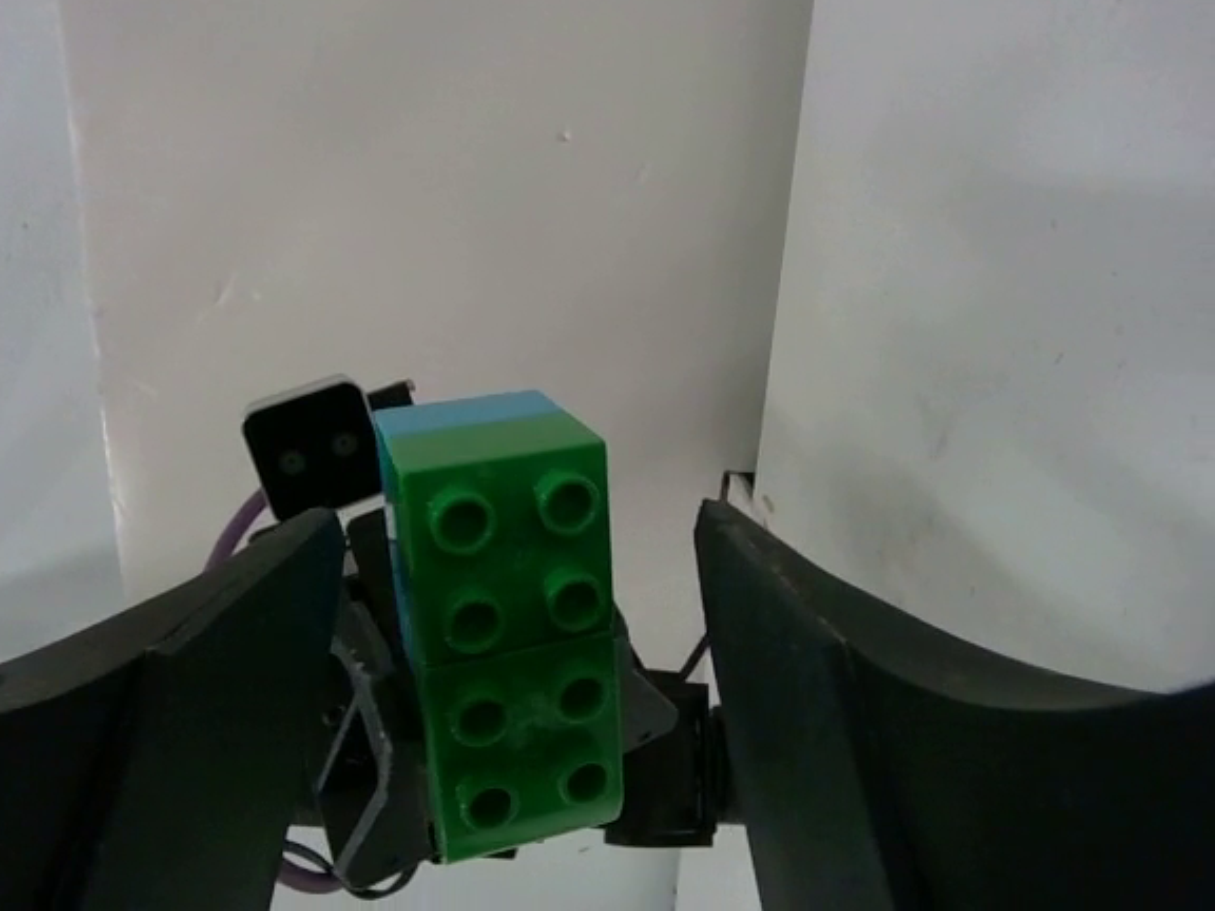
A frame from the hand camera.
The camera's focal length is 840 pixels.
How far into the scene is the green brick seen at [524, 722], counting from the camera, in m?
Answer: 0.127m
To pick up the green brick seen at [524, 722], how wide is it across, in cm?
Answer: 3.0cm
